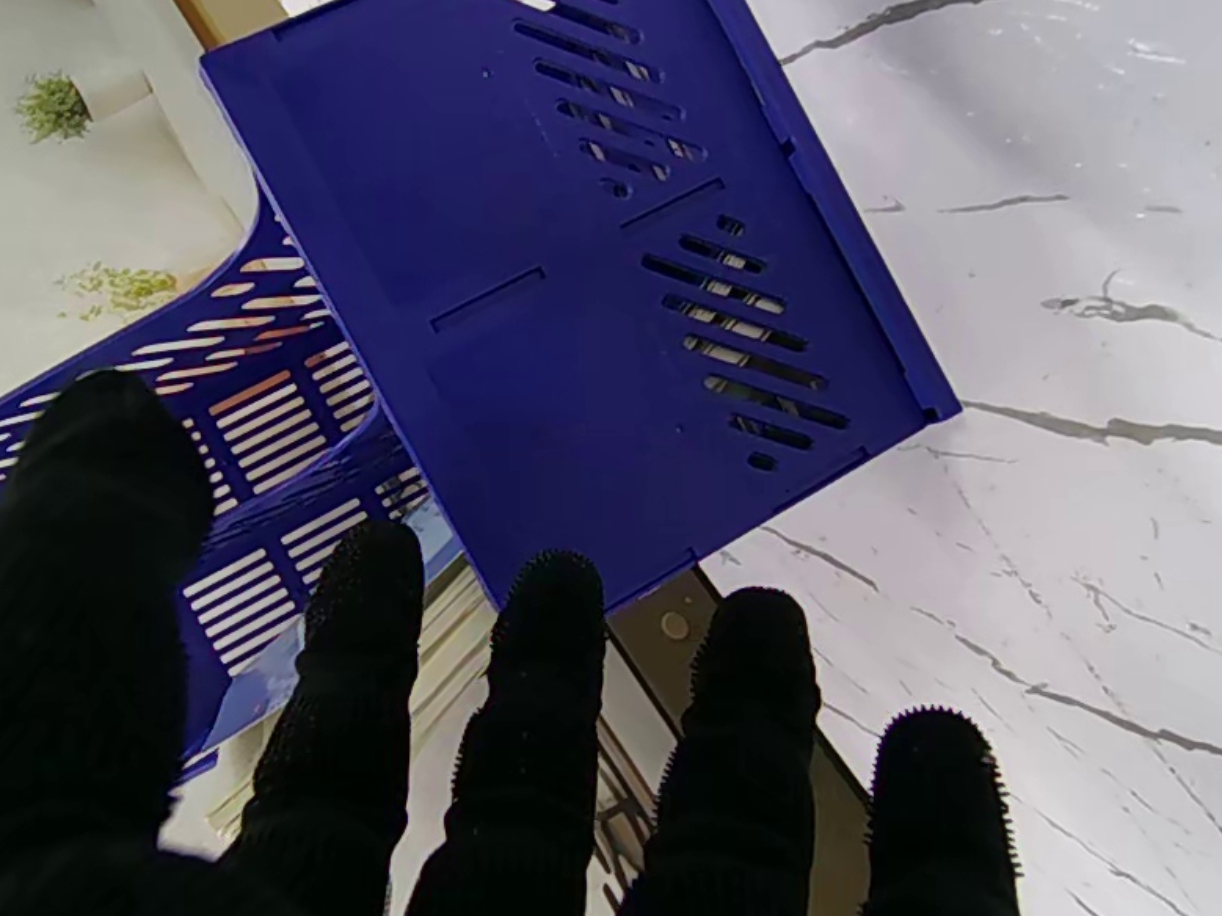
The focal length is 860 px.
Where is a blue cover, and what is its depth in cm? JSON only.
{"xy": [545, 171], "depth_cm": 20.6}
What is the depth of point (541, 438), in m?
0.201
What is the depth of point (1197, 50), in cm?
13.2
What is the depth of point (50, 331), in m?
0.725
